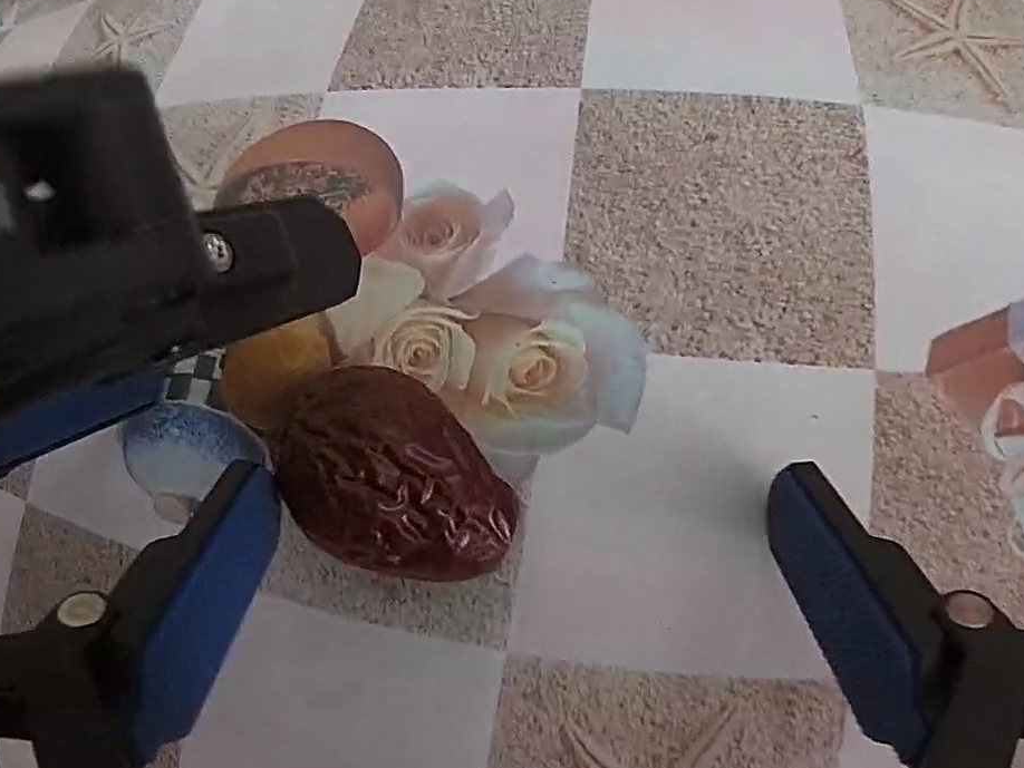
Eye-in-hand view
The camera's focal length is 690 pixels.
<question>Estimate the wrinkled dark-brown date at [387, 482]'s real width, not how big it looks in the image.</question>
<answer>4.2 cm.</answer>
